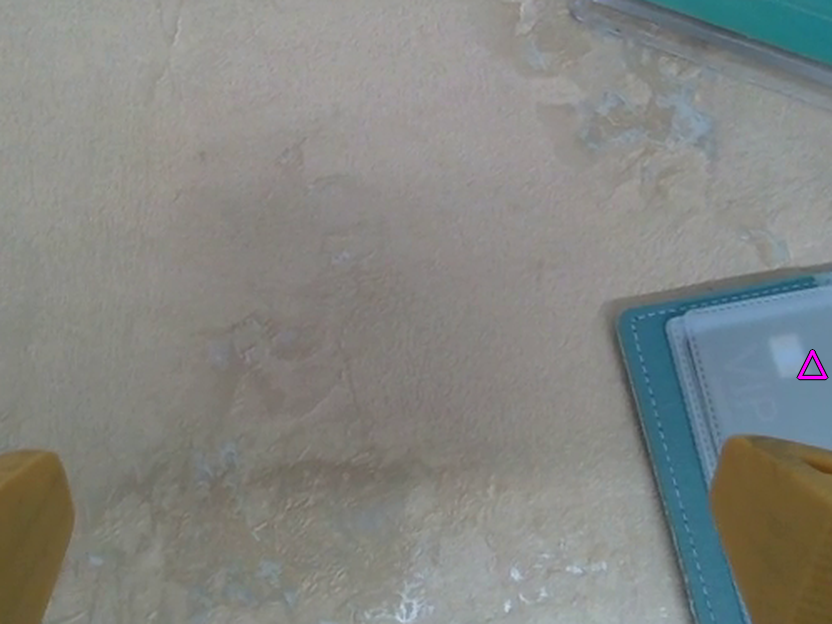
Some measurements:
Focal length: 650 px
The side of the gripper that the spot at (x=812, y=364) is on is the right.
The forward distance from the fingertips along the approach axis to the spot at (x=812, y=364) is 0.073 m.
